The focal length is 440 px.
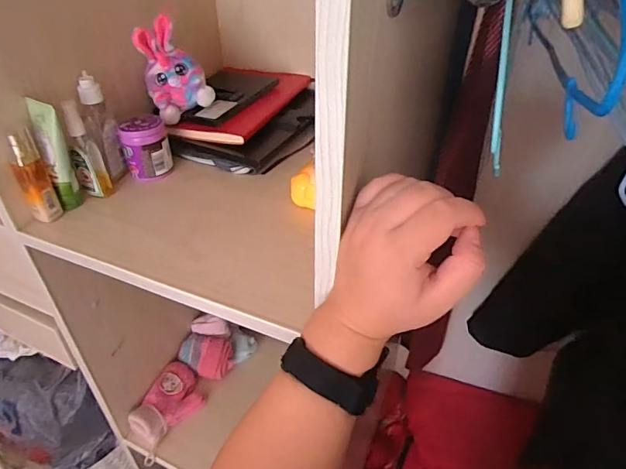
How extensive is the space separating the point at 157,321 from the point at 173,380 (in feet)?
0.405

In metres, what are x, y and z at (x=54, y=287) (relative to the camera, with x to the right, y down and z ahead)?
(-0.362, 0.074, 0.594)

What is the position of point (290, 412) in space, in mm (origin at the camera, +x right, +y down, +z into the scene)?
(-16, 123, 307)

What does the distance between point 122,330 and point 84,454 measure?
0.922ft

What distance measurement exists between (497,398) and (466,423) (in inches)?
3.42

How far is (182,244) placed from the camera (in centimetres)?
51.4

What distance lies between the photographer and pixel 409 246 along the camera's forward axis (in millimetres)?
270

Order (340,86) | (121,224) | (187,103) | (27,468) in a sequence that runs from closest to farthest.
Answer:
(340,86) → (121,224) → (187,103) → (27,468)

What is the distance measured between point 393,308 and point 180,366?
746 mm

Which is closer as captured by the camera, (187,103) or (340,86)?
(340,86)

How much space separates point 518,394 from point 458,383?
0.141 meters

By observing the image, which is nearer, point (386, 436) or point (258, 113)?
point (258, 113)

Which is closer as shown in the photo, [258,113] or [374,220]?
[374,220]

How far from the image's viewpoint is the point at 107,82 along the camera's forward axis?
0.630 metres

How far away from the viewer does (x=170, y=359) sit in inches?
38.06

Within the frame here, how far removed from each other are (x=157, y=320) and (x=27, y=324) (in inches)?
9.49

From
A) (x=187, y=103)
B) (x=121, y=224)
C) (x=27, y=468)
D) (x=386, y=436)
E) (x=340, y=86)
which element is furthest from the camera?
(x=386, y=436)

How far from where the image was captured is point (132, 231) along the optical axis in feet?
1.794

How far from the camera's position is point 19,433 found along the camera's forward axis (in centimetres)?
80.4

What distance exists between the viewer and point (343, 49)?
23.8cm

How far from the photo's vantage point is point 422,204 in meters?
0.279

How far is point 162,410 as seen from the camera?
856 millimetres

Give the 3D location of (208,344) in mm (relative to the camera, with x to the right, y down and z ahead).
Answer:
(-228, 238, 948)
